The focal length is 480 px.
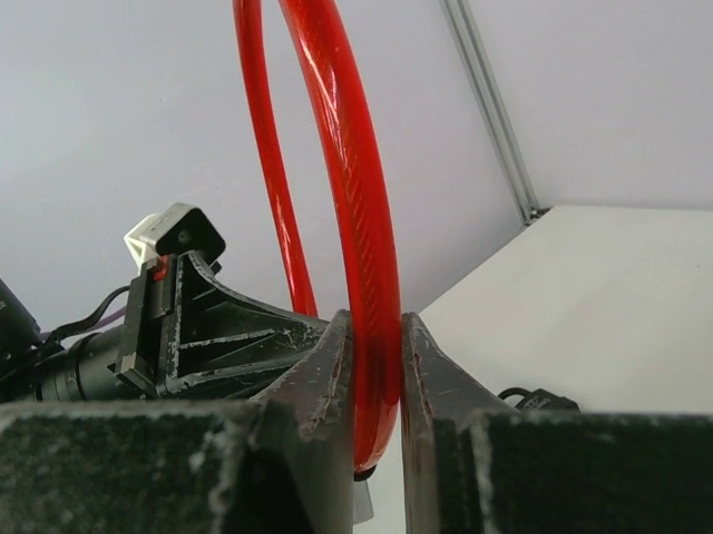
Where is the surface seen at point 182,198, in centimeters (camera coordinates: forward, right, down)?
(66.4, -23.6, -9.3)

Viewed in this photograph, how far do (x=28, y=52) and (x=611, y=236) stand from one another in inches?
31.32

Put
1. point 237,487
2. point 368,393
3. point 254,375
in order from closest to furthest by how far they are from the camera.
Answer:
point 237,487, point 368,393, point 254,375

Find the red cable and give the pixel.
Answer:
(357, 200)

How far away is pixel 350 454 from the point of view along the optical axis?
0.094 meters

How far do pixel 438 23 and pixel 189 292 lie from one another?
28.53 inches

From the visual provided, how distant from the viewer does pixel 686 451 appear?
0.031 m

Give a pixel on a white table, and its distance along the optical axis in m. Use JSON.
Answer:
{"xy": [685, 335], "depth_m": 0.475}

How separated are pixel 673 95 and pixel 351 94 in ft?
2.199

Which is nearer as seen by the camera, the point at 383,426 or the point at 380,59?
the point at 383,426

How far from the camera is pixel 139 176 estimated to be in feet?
2.091

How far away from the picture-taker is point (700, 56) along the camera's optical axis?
1.807 feet

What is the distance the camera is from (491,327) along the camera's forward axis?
646mm

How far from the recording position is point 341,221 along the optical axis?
0.113m

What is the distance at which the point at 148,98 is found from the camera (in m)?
0.629

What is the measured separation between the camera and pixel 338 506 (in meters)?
0.075

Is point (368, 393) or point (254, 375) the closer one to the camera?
point (368, 393)

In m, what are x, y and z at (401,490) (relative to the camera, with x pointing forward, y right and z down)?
(0.481, 0.046, 0.226)

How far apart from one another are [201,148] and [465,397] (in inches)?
25.74
